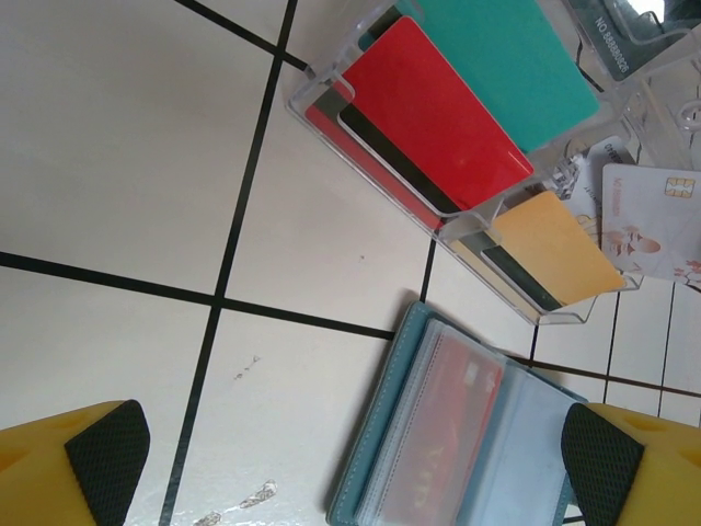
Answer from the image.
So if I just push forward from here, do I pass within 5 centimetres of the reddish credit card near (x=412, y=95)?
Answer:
no
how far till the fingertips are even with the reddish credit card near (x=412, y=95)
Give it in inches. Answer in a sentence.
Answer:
The forward distance from the fingertips along the tool axis to the reddish credit card near (x=412, y=95) is 4.1 inches.
